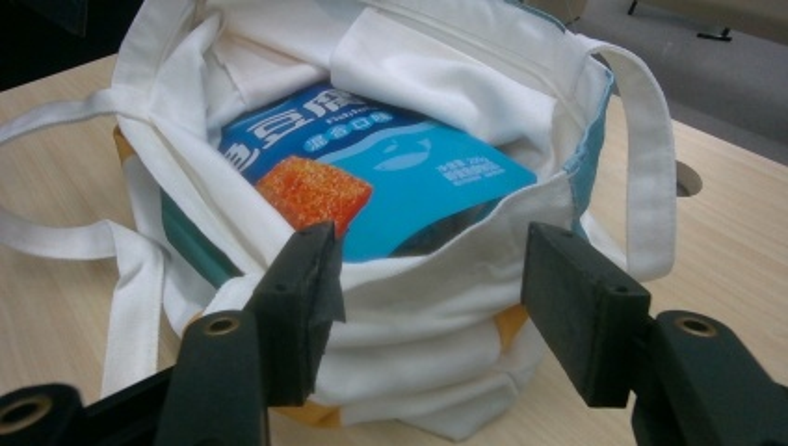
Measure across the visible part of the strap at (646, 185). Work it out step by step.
Actual span ≈ 12.7 cm
Edges: (617, 47), (665, 274)
Apparent span = √((665 − 617)² + (274 − 47)²) = 232 px
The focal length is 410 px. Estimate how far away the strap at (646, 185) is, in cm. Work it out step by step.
Depth = focal length × actual span ÷ apparent span = 410 × 12.7 ÷ 232 = 22.4 cm
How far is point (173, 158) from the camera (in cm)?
22.0
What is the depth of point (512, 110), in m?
0.23
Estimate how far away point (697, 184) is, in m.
0.34
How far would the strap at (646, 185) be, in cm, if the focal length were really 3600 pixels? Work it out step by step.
Depth = focal length × actual span ÷ apparent span = 3600 × 12.7 ÷ 232 = 197.1 cm
